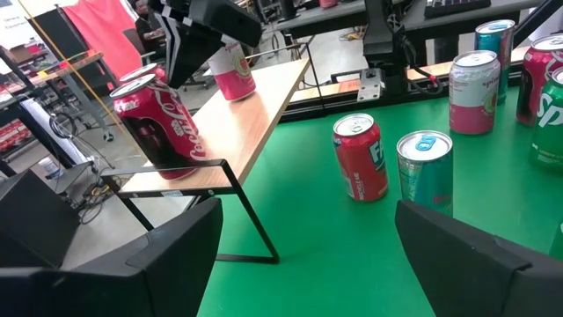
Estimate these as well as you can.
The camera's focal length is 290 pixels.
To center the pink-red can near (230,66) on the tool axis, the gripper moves 10.5 centimeters to the left and 4.1 centimeters up.
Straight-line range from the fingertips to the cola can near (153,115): 25.8 centimeters.
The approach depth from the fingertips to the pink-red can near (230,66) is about 41.9 centimeters.
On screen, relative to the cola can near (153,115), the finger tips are lower.
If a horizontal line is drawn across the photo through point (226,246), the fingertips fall above it.
